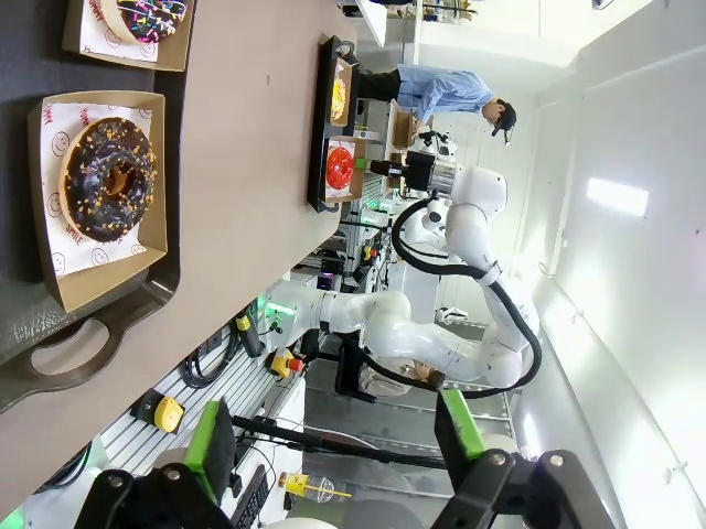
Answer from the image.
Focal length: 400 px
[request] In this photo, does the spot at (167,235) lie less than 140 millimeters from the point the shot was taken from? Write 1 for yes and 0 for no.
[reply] 0
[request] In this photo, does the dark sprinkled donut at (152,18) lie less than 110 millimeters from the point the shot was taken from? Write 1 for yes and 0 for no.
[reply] 0
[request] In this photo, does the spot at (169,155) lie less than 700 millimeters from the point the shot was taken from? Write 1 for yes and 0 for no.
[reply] 1
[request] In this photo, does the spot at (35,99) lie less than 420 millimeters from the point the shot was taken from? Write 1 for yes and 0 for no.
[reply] 1
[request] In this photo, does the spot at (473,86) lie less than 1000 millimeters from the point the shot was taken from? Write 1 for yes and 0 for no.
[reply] 0
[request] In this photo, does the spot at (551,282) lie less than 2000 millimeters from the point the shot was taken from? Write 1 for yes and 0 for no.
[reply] 0
